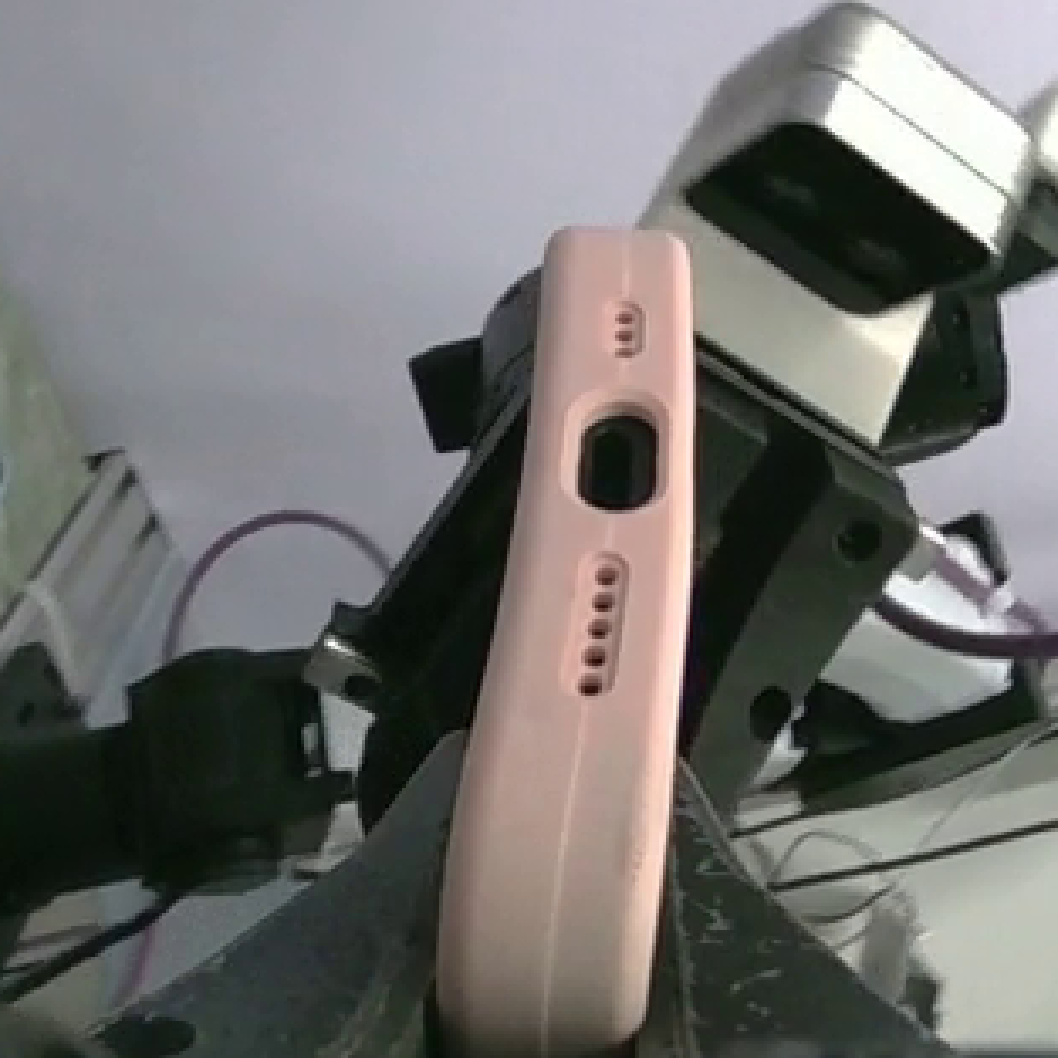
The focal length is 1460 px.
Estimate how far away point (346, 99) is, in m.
0.733
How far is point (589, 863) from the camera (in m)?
0.089
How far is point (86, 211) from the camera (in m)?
0.747
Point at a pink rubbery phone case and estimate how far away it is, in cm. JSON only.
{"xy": [552, 873], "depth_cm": 8.9}
